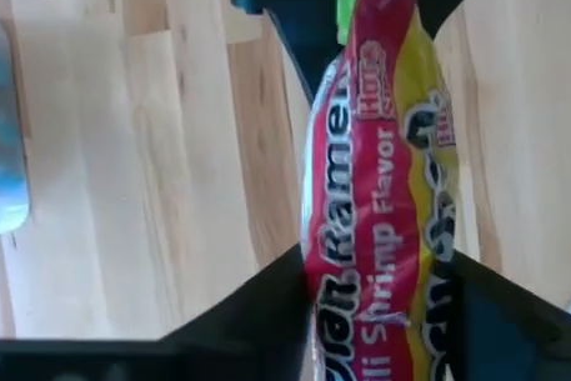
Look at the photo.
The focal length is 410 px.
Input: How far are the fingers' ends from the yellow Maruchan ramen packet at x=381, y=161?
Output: 4.1 centimetres
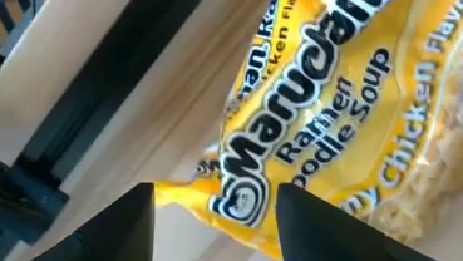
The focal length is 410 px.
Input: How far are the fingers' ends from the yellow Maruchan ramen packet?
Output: 7.0 centimetres
